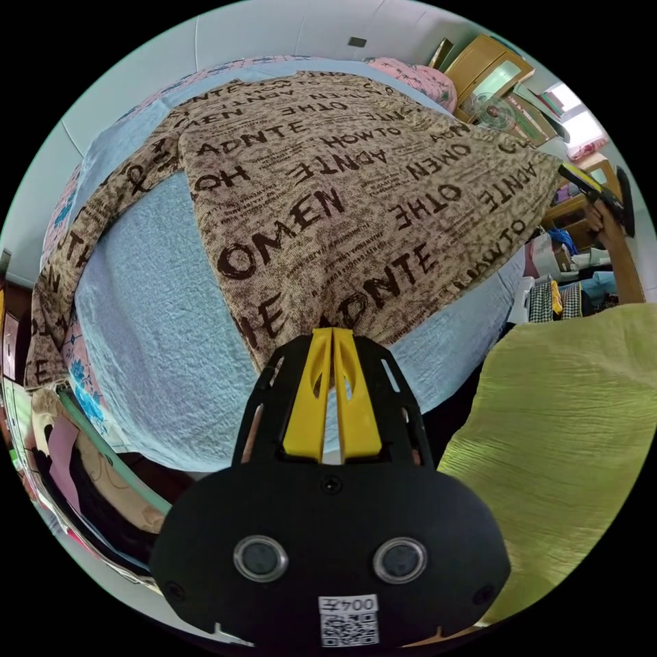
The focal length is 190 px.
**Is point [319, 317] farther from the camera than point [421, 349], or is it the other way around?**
Point [421, 349].

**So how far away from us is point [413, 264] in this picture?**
25.3 cm.

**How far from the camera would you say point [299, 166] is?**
22.4 cm.

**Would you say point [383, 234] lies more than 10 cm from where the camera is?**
Yep.

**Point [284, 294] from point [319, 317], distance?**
4.7 cm.

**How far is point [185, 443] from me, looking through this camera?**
17.2 cm.

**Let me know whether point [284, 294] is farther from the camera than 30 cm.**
Nope.

